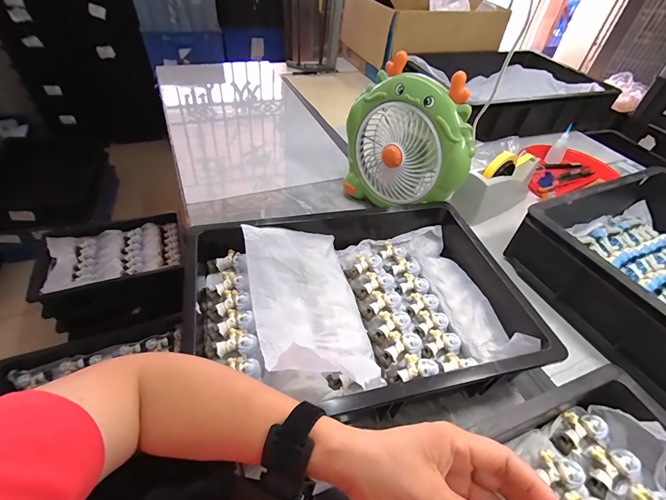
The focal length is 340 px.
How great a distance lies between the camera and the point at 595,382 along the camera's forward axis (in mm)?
382

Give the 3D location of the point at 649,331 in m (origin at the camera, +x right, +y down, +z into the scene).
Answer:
(0.425, 0.109, 0.454)

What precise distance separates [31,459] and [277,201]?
23.42 inches

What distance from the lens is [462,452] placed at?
8.70 inches

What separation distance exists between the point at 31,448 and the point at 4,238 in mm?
2648

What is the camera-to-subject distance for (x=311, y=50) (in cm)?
245.7

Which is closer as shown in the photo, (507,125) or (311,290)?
(311,290)

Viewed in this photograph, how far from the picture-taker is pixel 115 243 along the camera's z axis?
1614 millimetres

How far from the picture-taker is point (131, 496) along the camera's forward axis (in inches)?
19.82

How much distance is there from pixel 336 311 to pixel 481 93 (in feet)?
3.809

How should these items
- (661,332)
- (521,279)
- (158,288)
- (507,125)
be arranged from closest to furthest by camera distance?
(661,332), (521,279), (507,125), (158,288)

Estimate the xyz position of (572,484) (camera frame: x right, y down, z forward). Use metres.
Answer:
(0.245, 0.240, 0.346)

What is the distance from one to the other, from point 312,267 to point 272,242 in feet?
0.226

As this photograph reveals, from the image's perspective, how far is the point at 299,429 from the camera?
0.257m

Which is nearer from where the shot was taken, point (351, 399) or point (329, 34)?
point (351, 399)

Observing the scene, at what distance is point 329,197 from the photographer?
0.775 m

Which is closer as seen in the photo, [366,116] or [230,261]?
[230,261]

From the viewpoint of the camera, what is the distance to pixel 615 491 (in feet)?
1.193

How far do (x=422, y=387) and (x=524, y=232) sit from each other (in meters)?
0.372

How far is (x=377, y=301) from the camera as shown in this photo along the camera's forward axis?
1.600 ft

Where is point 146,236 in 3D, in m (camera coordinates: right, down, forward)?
(-0.906, -0.063, 1.636)

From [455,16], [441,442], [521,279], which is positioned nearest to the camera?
[441,442]

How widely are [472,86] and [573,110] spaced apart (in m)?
0.378
